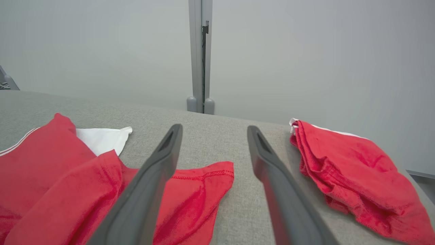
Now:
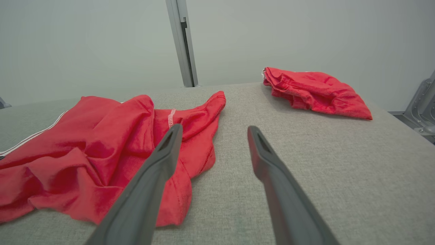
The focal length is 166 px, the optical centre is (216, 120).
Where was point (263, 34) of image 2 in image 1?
[297, 58]
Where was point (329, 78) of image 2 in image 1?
[382, 157]
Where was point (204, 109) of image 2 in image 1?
[200, 187]
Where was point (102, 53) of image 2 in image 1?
[108, 44]
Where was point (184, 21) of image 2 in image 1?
[206, 25]
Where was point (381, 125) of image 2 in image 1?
out of view
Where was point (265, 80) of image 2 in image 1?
[294, 139]
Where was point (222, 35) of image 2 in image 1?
[248, 50]
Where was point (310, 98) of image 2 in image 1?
[359, 207]
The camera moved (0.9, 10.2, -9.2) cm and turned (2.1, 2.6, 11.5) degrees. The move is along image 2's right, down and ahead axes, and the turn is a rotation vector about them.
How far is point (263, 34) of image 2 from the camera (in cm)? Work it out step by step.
Match in image 1: (297, 58)
Lens distortion: small
Corrected for the turn = (297, 58) rotated by (-2.1, -2.6, -11.5) degrees = (274, 52)
Shift in y = 52 - 34 = 18 px
Pixels from centre = 52 - 120 = -68 px
Depth = (focal length · move down - pixels from centre · move ahead) / shift = (166 · 10.2 - (-68) · (-9.2)) / 18 = (1693.2 - 625.6) / 18 = 1067.6 / 18 = 59.3 cm
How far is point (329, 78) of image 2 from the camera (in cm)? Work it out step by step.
Match in image 1: (382, 157)
Lens distortion: too large to triangulate
Estimated depth ≈ 33.8 cm
